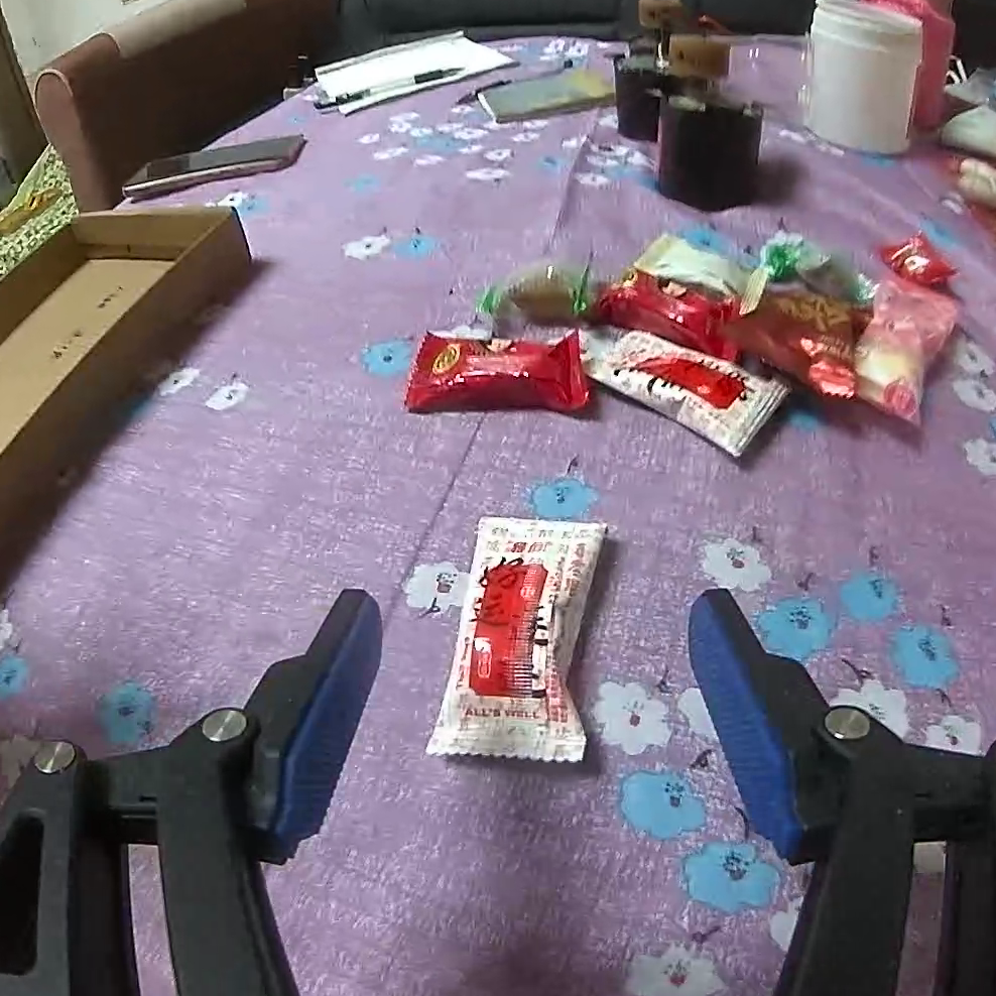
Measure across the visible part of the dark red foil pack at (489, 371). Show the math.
Actual size ≈ 6.8 cm
Opposite edges: (410, 371), (584, 371)
Size in pixels = 584 - 410 = 174 px
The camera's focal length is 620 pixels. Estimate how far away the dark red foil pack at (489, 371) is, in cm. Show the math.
Distance from the camera = focal length · actual size / size in pixels = 620 · 6.8 / 174 = 24.2 cm
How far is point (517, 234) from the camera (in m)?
0.311
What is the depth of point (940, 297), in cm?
23.3
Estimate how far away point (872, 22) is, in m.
0.300
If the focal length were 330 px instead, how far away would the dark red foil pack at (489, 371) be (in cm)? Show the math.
Distance from the camera = focal length · actual size / size in pixels = 330 · 6.8 / 174 = 12.9 cm
